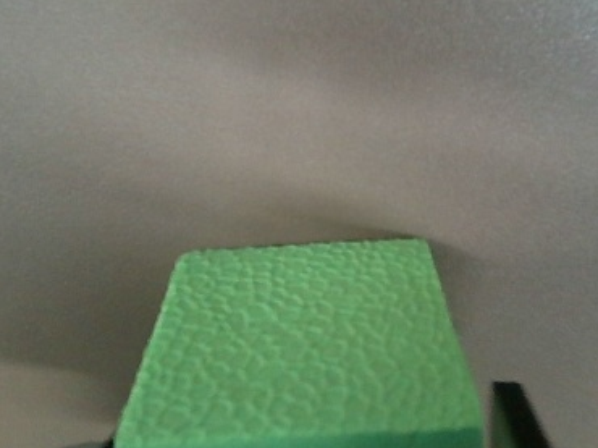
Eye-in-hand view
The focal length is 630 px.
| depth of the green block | 3.9 inches |
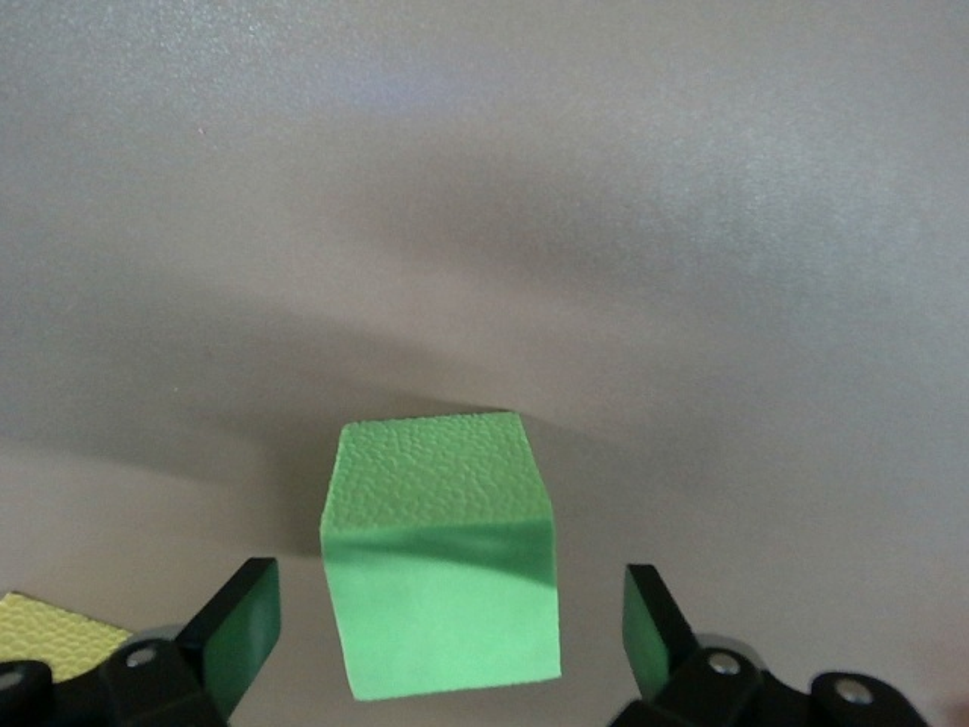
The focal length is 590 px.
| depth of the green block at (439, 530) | 5.8 inches |
